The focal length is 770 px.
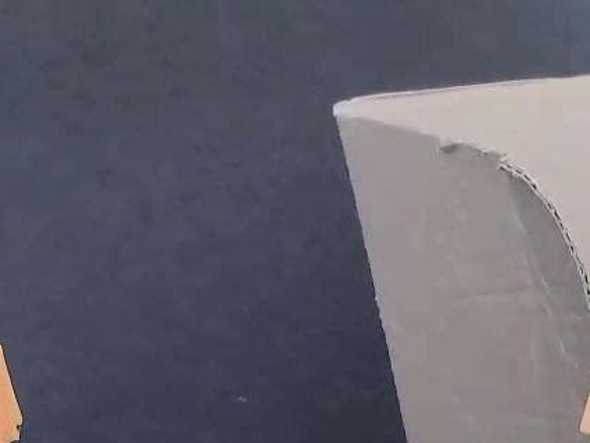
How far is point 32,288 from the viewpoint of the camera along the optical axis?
0.30 meters

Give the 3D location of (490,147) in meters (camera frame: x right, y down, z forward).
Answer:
(0.055, -0.021, 0.209)

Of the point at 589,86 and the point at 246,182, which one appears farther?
the point at 246,182

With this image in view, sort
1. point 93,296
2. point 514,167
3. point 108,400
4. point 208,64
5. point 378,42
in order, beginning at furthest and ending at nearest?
1. point 378,42
2. point 208,64
3. point 93,296
4. point 108,400
5. point 514,167

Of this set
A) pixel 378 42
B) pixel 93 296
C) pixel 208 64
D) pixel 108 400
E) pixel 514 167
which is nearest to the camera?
pixel 514 167

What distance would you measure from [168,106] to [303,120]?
2.64 inches

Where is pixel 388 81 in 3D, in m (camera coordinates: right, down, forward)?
(0.050, -0.075, 0.403)

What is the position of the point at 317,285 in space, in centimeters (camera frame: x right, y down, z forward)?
(1.0, 2.7, 32.9)

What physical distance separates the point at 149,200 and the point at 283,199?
0.201ft

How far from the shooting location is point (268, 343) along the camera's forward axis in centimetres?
31.1

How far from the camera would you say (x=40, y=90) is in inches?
14.27

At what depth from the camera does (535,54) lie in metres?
0.44

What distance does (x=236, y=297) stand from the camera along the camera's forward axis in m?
0.32

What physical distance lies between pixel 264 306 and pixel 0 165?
14.1 centimetres

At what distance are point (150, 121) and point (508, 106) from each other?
19.8 cm

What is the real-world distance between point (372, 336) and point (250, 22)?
19.1cm

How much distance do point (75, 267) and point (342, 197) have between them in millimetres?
126

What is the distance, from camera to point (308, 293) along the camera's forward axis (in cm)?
32.6

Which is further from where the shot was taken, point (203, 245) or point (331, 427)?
point (203, 245)

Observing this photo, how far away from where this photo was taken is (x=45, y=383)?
0.932ft

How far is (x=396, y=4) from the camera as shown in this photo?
440 mm

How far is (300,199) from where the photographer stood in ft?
1.16

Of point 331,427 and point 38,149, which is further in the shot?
point 38,149
